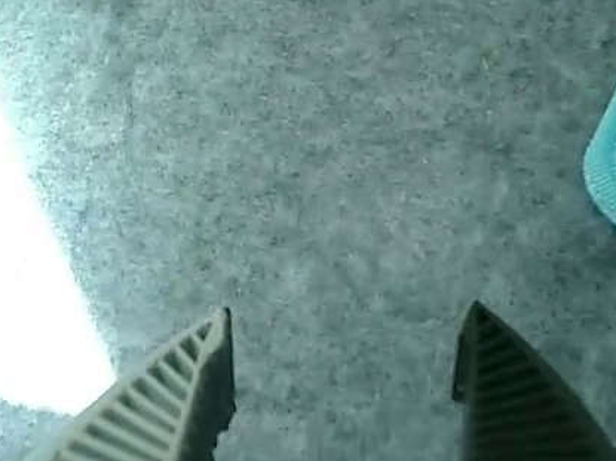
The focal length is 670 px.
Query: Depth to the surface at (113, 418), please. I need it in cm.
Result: 9.8 centimeters.
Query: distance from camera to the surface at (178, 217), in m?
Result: That's 0.195 meters.
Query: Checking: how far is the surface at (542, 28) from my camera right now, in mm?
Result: 205 millimeters from the camera.
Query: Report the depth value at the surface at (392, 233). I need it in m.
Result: That's 0.186 meters.
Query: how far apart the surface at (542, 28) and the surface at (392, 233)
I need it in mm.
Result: Roughly 81 millimeters in a straight line.
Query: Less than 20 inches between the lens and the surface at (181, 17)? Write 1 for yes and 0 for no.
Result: 1
